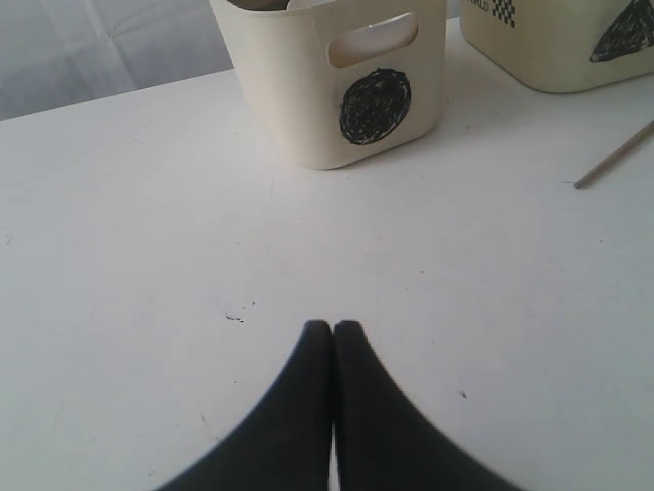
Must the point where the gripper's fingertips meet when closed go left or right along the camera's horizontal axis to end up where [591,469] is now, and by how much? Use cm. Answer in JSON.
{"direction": "right", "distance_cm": 11.5}

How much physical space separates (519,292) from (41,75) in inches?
27.87

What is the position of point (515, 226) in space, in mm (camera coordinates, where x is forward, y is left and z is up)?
(355, -133, -3)

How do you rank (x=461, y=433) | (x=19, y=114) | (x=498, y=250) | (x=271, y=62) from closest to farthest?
(x=461, y=433), (x=498, y=250), (x=271, y=62), (x=19, y=114)

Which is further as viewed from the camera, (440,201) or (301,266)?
(440,201)

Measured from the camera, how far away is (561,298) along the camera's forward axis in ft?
0.982

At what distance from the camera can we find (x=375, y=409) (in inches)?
3.11

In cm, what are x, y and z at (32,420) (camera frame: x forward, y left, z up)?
(29.3, 16.9, -11.4)

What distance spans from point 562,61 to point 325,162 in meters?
0.232

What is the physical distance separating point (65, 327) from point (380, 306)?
0.710 ft

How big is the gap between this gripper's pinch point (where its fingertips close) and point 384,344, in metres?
0.181

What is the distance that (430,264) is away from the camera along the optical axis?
33.9 centimetres

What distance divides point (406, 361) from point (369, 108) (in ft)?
0.726

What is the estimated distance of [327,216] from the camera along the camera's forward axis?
0.401 metres

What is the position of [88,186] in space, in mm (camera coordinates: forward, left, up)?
(502, 235, 36)

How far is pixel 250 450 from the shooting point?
0.222 ft

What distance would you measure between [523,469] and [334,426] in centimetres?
17.4

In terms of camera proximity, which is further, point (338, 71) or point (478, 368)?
point (338, 71)

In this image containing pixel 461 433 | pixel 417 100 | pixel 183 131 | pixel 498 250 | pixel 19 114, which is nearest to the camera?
pixel 461 433

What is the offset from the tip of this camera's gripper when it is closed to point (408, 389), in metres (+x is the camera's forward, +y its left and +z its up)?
(0.149, -0.042, -0.057)

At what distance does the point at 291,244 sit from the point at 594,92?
1.077 ft

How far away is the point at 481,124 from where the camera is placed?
474 millimetres

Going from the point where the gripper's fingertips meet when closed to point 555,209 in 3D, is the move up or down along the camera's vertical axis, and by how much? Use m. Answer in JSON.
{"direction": "up", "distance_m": 0.042}

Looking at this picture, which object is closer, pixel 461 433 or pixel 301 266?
pixel 461 433

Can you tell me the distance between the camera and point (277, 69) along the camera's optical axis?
38.7cm

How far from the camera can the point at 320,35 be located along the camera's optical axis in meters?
0.364

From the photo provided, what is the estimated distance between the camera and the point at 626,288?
0.975ft
